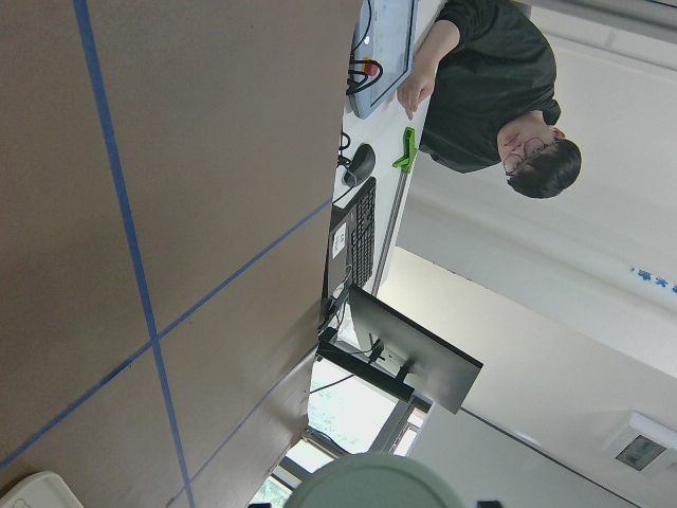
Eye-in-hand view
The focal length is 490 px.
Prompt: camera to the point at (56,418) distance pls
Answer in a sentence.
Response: Measured from the camera, the point at (56,418) is 0.504 m away.

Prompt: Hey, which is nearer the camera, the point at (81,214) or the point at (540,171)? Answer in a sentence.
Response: Of the point at (81,214) and the point at (540,171), nearest the camera position is the point at (81,214).

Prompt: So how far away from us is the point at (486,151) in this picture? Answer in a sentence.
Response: The camera's distance to the point at (486,151) comes out to 1.547 m.

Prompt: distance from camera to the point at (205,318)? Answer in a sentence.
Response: The z-distance from the camera to the point at (205,318) is 0.670 m.

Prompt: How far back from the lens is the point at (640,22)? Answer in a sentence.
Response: In this image, the depth of the point at (640,22) is roughly 0.473 m.

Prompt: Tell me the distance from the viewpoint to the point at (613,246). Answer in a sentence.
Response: The point at (613,246) is at a depth of 2.507 m.

